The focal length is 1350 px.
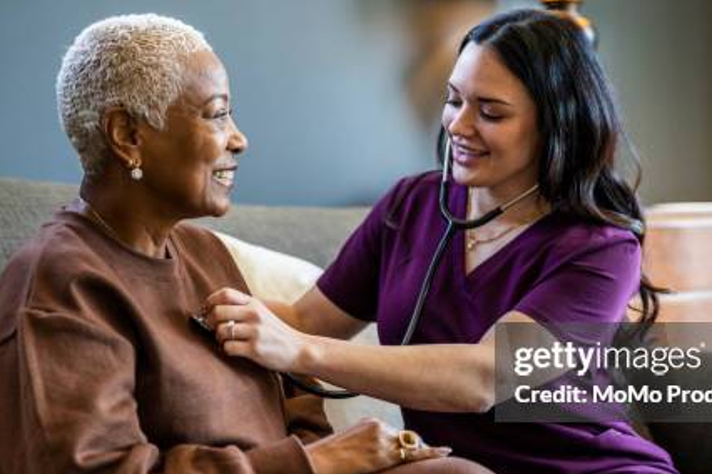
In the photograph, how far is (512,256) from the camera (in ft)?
6.12

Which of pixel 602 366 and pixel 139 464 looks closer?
pixel 139 464

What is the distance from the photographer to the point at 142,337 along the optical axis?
144cm

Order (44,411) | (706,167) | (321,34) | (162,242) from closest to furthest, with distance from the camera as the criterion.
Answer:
(44,411) → (162,242) → (321,34) → (706,167)

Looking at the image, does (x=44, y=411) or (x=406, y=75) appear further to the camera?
(x=406, y=75)

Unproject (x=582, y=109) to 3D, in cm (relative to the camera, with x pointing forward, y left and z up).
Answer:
(191, -32, 18)

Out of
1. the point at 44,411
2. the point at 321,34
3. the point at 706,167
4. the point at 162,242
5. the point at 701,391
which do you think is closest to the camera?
the point at 44,411

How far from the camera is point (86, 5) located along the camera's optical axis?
259 cm

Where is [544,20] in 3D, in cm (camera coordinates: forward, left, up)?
(193, -27, 31)

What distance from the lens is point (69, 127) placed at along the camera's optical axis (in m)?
1.57

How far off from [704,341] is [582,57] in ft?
5.12

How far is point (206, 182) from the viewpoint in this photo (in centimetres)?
159

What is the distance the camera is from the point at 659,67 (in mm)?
3984

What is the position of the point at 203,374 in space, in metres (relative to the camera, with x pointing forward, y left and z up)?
(1.49, 0.17, -0.15)

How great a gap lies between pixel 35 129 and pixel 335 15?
821mm

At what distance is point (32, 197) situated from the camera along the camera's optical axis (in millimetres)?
1977

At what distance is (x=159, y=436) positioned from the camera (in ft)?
4.75

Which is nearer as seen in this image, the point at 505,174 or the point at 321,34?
the point at 505,174

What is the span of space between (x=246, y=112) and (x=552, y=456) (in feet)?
4.21

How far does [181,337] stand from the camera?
151 cm

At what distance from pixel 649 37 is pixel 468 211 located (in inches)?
85.8

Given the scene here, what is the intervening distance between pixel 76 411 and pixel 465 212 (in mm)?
795

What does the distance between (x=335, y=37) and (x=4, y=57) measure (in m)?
0.84
